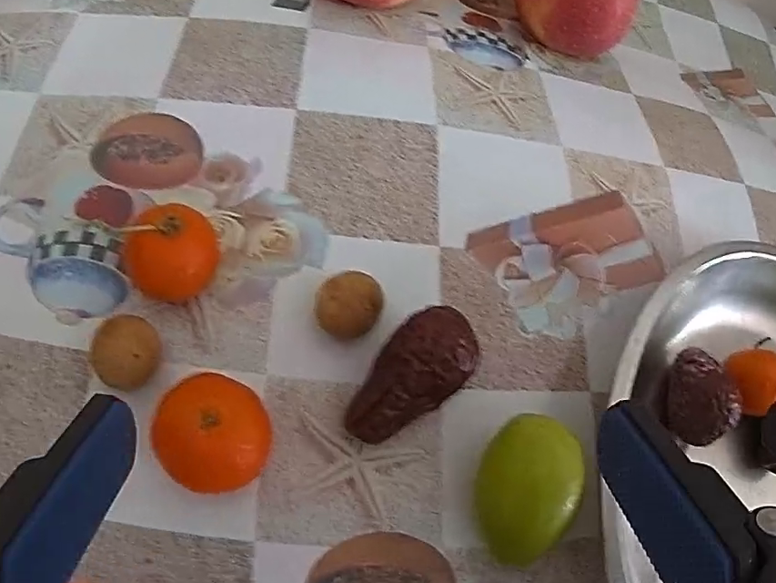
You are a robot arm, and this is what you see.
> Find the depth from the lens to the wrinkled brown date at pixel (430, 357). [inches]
The wrinkled brown date at pixel (430, 357) sits about 7.1 in away.
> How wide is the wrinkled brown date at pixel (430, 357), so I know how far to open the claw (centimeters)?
roughly 2.8 cm
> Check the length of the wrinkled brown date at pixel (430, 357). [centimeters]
5.5 cm or so.
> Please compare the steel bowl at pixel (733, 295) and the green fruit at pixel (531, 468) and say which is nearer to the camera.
The green fruit is the nearer one.
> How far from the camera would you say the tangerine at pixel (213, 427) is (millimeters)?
Estimated at 155 mm.
